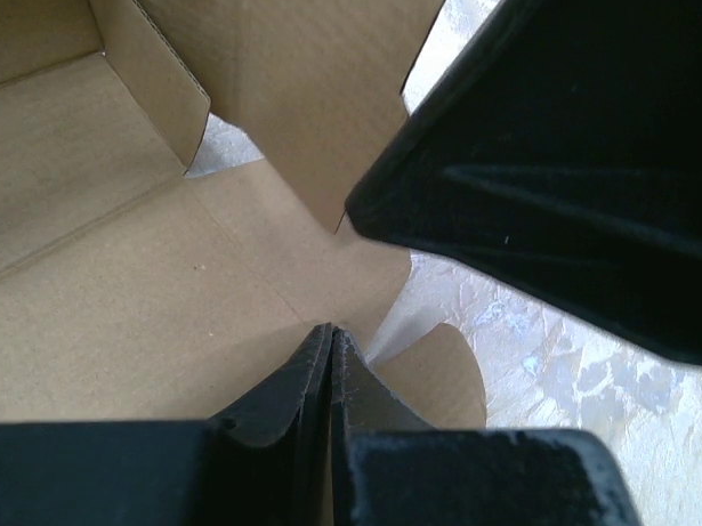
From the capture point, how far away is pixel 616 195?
6.4cm

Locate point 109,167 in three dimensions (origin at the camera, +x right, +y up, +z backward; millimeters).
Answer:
(-78, 31, -143)

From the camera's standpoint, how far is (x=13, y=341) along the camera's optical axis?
0.123 metres

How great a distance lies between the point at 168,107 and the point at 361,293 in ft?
0.286

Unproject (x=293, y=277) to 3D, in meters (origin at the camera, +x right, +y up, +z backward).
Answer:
(-0.020, -0.005, -0.154)

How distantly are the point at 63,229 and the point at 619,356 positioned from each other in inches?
8.72

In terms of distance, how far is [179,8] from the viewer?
11.8 centimetres

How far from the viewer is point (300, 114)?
121 millimetres

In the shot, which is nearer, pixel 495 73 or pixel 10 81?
pixel 495 73

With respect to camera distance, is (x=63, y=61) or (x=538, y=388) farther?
(x=538, y=388)

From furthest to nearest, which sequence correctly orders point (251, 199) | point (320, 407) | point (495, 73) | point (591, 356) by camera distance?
point (591, 356) → point (251, 199) → point (320, 407) → point (495, 73)

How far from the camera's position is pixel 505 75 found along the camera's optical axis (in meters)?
0.062

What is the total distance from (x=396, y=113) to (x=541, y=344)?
5.03 inches

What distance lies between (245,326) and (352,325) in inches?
1.44

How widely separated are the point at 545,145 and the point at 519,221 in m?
0.016

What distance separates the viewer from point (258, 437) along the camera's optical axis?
6.7cm

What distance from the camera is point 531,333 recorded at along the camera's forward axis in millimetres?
182

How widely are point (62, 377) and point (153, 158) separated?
73 mm

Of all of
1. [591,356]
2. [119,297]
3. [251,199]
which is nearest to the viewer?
[119,297]

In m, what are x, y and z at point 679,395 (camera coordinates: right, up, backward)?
(0.152, -0.061, -0.201)

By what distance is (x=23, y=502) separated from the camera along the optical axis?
30mm

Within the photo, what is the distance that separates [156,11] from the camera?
12.4 cm
